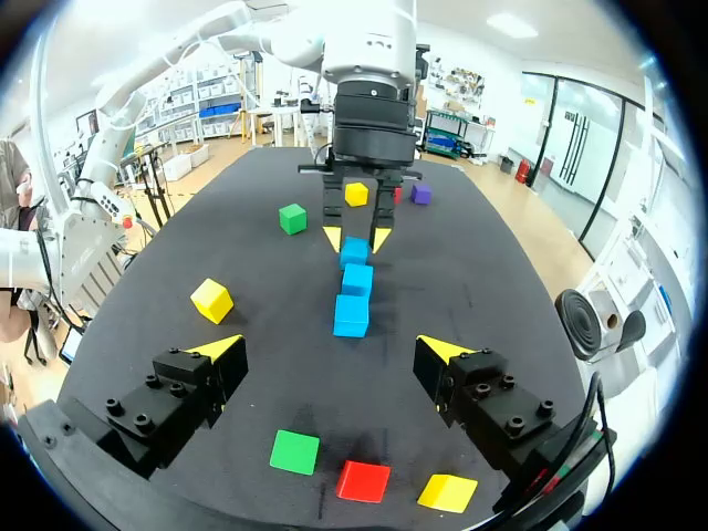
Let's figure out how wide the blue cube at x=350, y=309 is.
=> 2.9 centimeters.
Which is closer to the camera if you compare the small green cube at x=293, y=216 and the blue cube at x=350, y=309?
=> The blue cube.
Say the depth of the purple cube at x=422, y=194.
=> 42.0 centimeters.
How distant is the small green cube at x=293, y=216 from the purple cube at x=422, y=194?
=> 25.4 centimeters.
